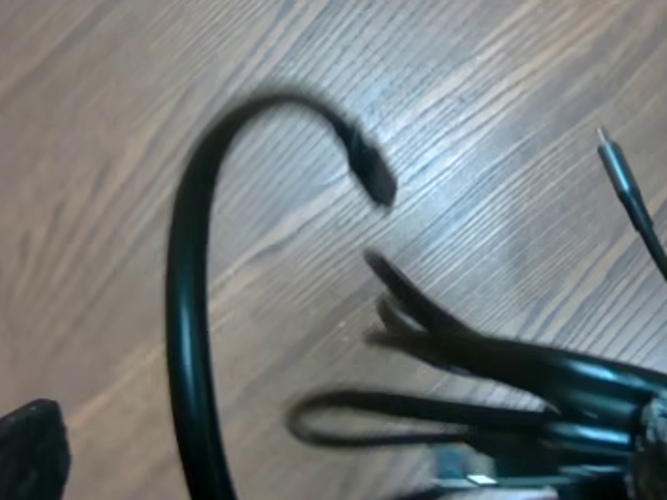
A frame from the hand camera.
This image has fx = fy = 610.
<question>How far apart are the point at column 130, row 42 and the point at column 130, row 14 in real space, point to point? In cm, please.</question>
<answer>2.1</answer>
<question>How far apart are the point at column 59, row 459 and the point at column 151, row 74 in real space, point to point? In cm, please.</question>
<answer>39.8</answer>
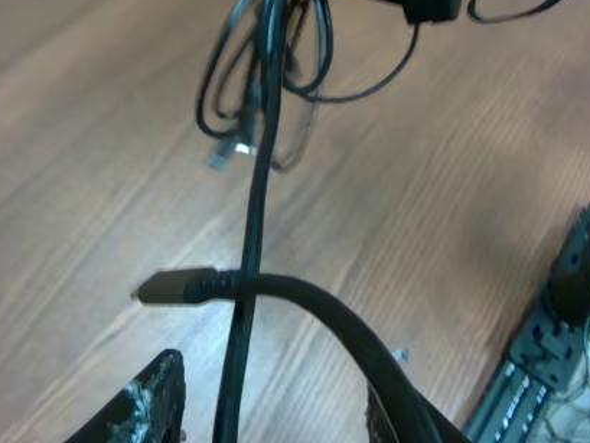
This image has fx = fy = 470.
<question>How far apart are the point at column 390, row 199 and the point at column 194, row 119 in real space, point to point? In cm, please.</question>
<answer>28.5</answer>
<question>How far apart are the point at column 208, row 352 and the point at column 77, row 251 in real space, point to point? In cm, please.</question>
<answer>19.7</answer>
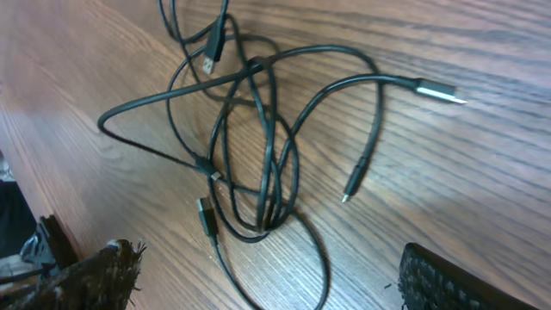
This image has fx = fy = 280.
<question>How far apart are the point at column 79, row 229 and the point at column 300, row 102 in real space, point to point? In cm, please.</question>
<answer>42.5</answer>
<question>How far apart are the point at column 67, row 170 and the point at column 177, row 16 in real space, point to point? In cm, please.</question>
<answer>33.4</answer>
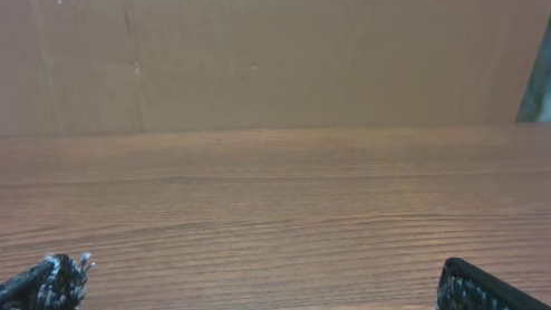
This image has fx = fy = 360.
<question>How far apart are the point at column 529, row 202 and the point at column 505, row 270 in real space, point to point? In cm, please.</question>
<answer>14.2</answer>
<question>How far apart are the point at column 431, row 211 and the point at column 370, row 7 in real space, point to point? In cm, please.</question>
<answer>32.5</answer>
